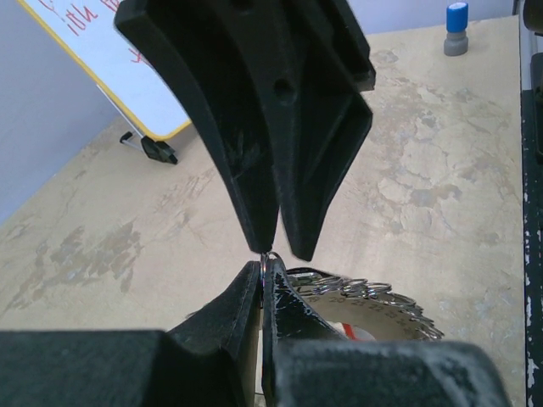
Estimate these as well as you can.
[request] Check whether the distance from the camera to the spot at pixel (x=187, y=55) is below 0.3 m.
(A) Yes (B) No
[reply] A
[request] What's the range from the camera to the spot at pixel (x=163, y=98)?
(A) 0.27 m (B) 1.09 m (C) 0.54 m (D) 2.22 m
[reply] C
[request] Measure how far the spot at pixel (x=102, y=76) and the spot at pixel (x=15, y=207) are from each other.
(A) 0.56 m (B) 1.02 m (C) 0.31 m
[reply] C
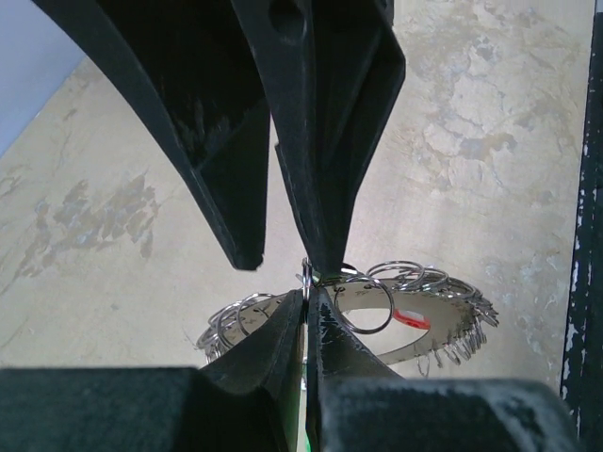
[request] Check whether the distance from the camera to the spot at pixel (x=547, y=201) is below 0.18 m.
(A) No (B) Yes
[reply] A
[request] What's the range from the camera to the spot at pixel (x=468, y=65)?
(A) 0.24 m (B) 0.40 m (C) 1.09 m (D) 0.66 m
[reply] B
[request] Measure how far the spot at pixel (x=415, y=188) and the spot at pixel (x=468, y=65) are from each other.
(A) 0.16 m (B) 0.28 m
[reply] A
